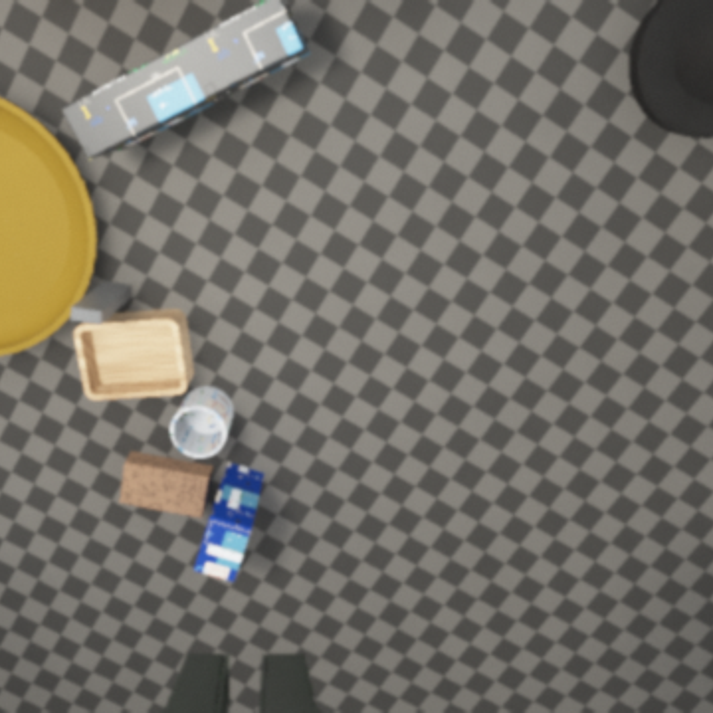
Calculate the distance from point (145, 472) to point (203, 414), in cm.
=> 5.6
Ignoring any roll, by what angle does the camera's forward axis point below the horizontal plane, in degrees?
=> 72
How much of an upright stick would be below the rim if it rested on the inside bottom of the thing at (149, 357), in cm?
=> 2.2
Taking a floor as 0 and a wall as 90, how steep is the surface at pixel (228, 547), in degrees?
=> 0
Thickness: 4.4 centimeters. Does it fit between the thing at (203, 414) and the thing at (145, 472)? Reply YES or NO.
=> NO.
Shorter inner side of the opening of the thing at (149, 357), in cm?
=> 4.4
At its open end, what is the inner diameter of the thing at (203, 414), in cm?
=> 3.3
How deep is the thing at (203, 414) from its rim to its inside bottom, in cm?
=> 3.4
